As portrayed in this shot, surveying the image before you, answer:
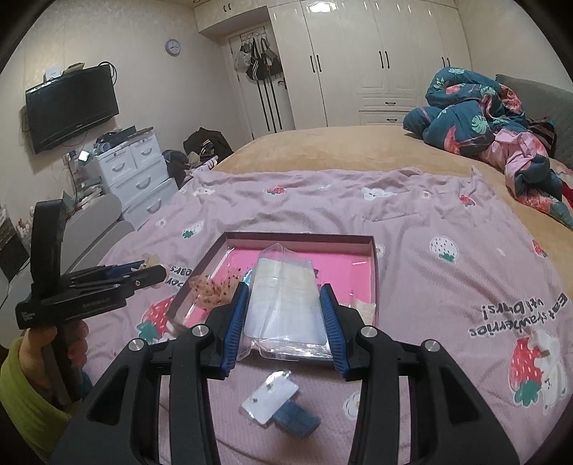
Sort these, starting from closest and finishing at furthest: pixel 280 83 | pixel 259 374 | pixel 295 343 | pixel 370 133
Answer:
1. pixel 295 343
2. pixel 259 374
3. pixel 370 133
4. pixel 280 83

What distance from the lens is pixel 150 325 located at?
0.318 meters

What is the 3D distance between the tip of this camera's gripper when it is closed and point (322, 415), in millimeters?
178

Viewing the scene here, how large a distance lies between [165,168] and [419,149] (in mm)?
1711

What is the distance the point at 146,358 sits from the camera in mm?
56

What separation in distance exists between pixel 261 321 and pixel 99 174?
4.973ft

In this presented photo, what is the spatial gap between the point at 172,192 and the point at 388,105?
2.427m

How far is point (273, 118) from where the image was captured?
302.3 centimetres

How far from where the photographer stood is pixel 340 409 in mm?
184

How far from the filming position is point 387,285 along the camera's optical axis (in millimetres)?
309

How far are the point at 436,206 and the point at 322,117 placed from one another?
2335 millimetres

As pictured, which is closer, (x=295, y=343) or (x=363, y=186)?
(x=295, y=343)

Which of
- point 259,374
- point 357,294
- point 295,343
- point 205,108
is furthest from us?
point 205,108

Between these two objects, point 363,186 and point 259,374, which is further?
point 363,186

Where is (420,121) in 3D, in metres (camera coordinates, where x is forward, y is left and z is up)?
(0.964, -0.789, 0.657)

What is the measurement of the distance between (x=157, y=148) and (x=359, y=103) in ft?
7.073

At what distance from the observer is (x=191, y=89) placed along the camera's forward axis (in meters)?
2.051

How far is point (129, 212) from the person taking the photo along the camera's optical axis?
3.947 feet

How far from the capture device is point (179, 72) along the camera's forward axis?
180.8cm

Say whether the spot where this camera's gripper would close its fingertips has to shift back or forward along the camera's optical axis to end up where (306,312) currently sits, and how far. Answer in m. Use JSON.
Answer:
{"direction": "back", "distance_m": 0.021}

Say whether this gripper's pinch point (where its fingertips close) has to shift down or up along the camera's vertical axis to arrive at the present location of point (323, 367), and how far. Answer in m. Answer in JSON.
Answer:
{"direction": "down", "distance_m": 0.122}

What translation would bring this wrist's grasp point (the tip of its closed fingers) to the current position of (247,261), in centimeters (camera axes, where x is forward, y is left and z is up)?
(29.7, 7.3, -1.5)

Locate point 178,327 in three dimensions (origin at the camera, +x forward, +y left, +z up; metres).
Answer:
(0.297, 0.167, -0.146)

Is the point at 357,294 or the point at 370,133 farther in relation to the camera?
the point at 370,133

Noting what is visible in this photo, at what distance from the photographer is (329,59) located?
1858 millimetres

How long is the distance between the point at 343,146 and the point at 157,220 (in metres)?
0.915

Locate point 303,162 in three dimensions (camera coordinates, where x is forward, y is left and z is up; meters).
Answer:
(0.878, -0.081, 0.302)
